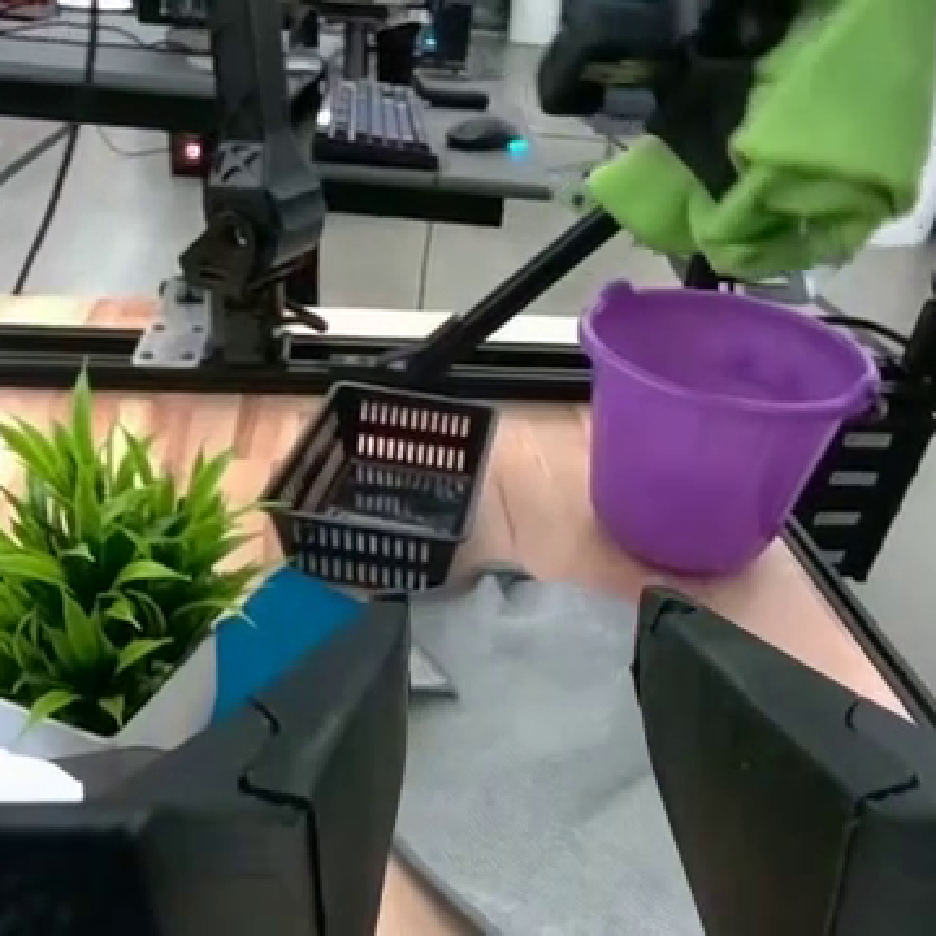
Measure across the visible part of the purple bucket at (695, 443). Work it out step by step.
Real size: about 17.5 cm
Edge pixels: (711, 573), (735, 296)
Apparent size = sqrt((735 - 711)^2 + (573 - 296)^2) = 278 px
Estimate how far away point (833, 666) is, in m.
0.45
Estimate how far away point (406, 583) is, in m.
0.45
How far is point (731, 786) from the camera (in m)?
0.08
